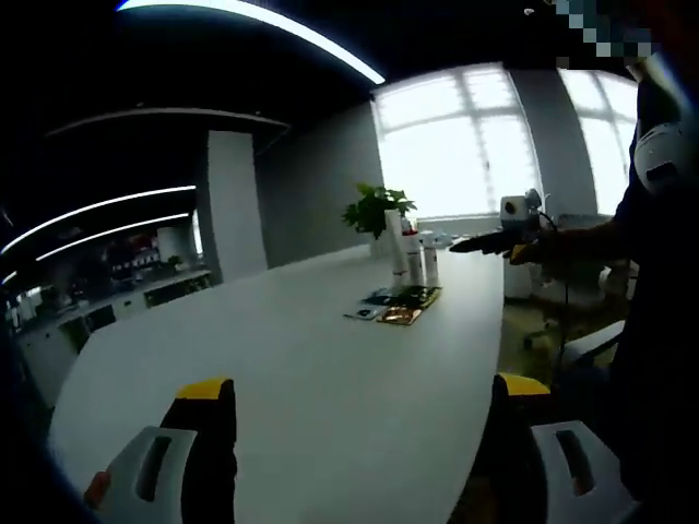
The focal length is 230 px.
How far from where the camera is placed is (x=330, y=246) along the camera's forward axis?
3083 millimetres

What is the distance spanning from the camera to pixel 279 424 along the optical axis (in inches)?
7.01

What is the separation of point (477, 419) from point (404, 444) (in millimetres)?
66

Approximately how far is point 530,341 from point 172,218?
5973mm

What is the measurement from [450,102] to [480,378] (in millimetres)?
2733

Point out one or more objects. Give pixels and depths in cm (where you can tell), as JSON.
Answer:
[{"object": "long white bench", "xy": [284, 360], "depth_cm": 29.9}, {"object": "bright windows", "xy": [471, 142]}, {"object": "leafy potted plant", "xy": [377, 211], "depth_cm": 106.5}, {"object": "skincare bottles", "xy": [415, 259], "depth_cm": 52.9}]

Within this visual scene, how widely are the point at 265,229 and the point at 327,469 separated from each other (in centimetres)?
410.4

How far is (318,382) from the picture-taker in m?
0.24

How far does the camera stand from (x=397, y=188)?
2499mm

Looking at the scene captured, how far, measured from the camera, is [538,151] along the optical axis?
1524mm

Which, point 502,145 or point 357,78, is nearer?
point 502,145

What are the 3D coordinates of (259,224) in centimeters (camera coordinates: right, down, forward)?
(-134.9, -67.9, 283.8)

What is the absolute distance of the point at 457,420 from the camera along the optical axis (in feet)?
0.51

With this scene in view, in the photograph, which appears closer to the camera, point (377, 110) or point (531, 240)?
point (531, 240)

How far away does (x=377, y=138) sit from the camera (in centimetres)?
236.6

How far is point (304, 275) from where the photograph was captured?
3.076ft

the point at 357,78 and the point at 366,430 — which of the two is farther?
the point at 357,78

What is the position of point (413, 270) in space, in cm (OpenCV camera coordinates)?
(12.5, -1.2, 53.6)
